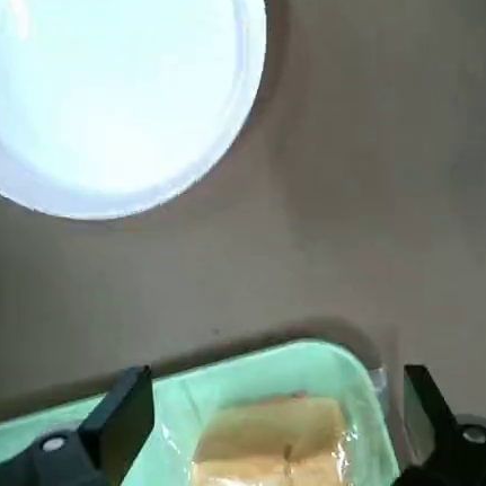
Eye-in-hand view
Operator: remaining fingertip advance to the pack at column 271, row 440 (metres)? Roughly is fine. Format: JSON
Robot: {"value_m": 0.06}
